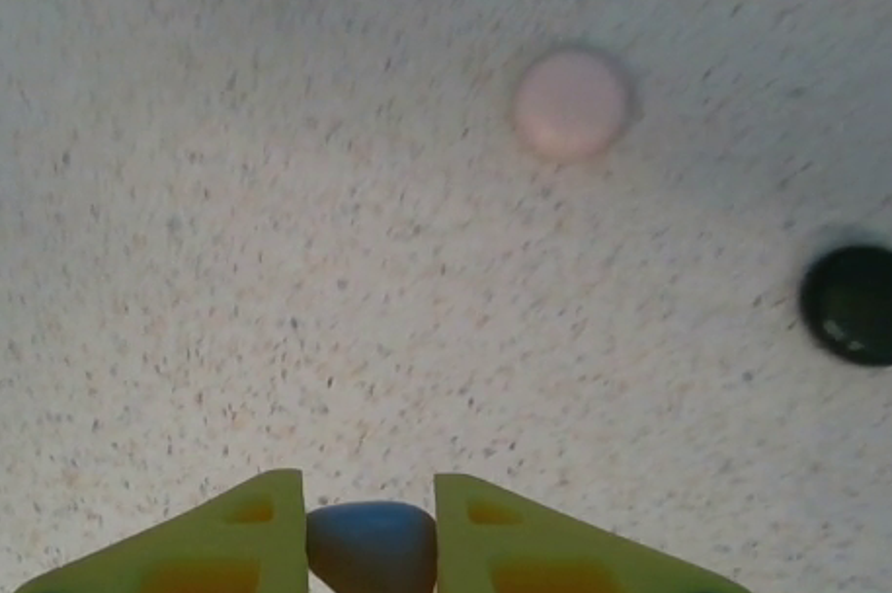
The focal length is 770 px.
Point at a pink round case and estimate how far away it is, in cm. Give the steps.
Pixel: (574, 104)
Endpoints: (541, 60), (604, 148)
Apparent size = sqrt((604 - 541)^2 + (148 - 60)^2) = 108 px
Actual size: about 4.8 cm
Depth = focal length * actual size / apparent size = 770 * 4.8 / 108 = 34.2 cm
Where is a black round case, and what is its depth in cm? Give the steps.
Pixel: (867, 305)
Endpoints: (867, 244), (867, 365)
Apparent size = 365 - 244 = 121 px
Actual size: about 4.8 cm
Depth = focal length * actual size / apparent size = 770 * 4.8 / 121 = 30.5 cm
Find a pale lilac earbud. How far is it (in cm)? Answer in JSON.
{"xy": [375, 553], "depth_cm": 8.3}
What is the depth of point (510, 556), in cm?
7.1
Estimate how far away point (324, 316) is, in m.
0.33
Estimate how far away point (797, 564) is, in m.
0.29
